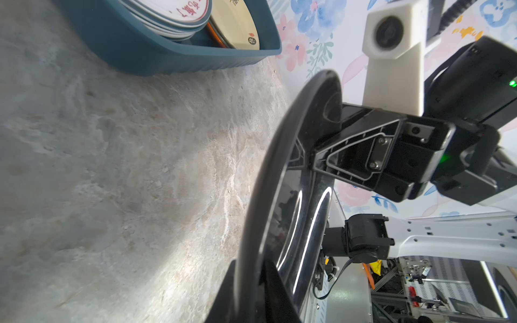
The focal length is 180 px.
**Question:** left or right of the jaws: the plate at pixel (230,16)
Answer in a sentence.
**Answer:** In the photo, the plate at pixel (230,16) is found to the left of the gripper.

**Question:** Distance of the dark teal plastic bin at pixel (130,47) from the lens? Answer in a sentence.
**Answer:** In this image, the depth of the dark teal plastic bin is roughly 5.4 inches.

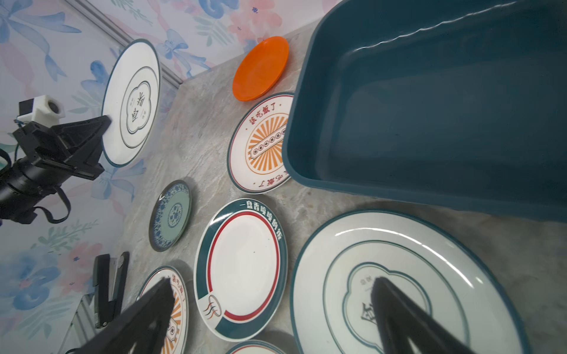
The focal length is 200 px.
**Question:** left or right of the jaws: the blue-patterned plate at pixel (172,208)
Answer in a sentence.
**Answer:** In the photo, the blue-patterned plate at pixel (172,208) is found to the left of the gripper.

**Question:** Distance of the matching plate at pixel (258,173) from the lens? Answer in a sentence.
**Answer:** In this image, the depth of the matching plate at pixel (258,173) is roughly 13.9 inches.

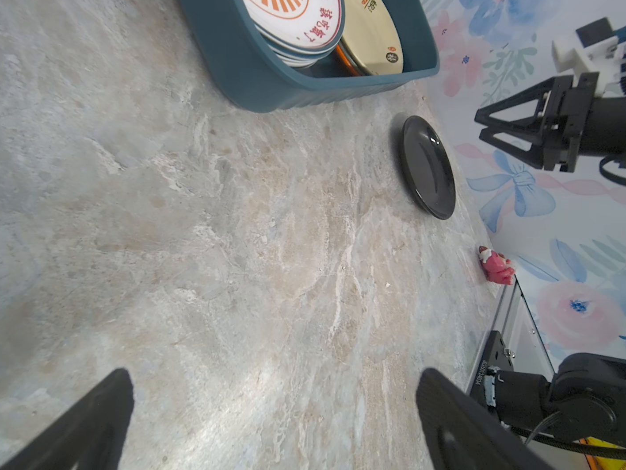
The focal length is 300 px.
**Question:** left or right of the jaws: the black plate at pixel (425,160)
Answer in a sentence.
**Answer:** In the photo, the black plate at pixel (425,160) is found to the right of the gripper.

**Question:** Distance of the black plate at pixel (425,160) from the lens? Answer in a sentence.
**Answer:** In this image, the depth of the black plate at pixel (425,160) is roughly 17.7 inches.

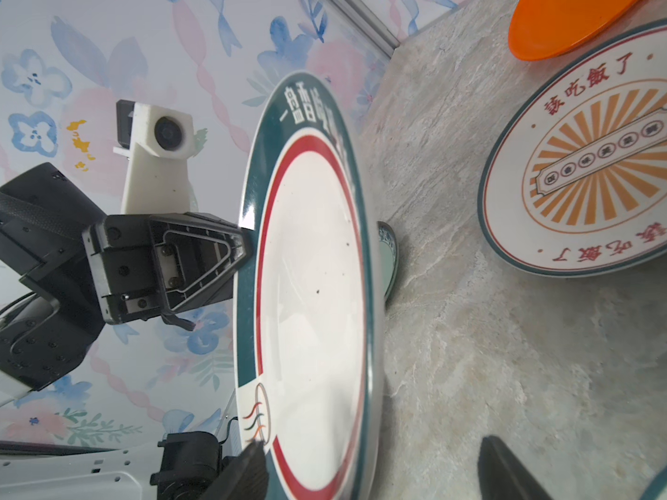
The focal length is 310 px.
**Question:** left or right of the jaws: the plate at pixel (585,207)
Answer in a sentence.
**Answer:** In the photo, the plate at pixel (585,207) is found to the right of the gripper.

**Question:** Distance of the plate at pixel (585,207) from the lens? Answer in a sentence.
**Answer:** In this image, the depth of the plate at pixel (585,207) is roughly 9.3 inches.

